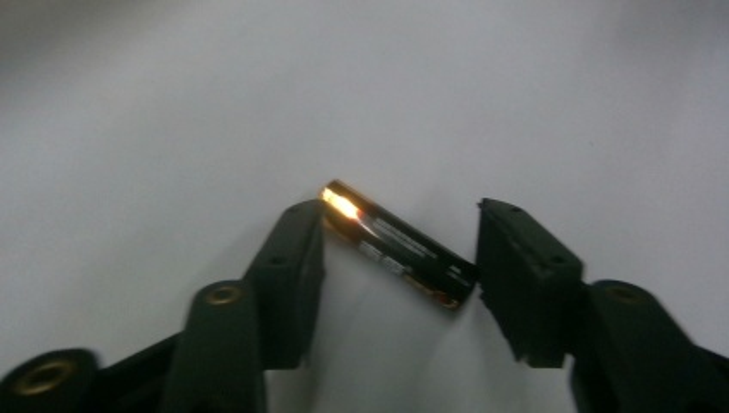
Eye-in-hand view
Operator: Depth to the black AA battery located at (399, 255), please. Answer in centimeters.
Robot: 10.4 centimeters
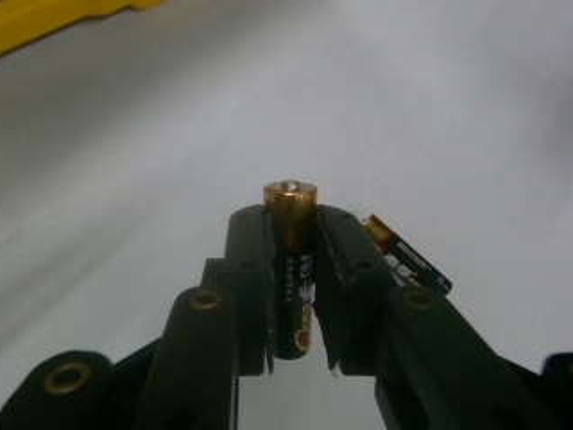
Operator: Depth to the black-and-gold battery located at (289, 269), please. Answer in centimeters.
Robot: 9.4 centimeters
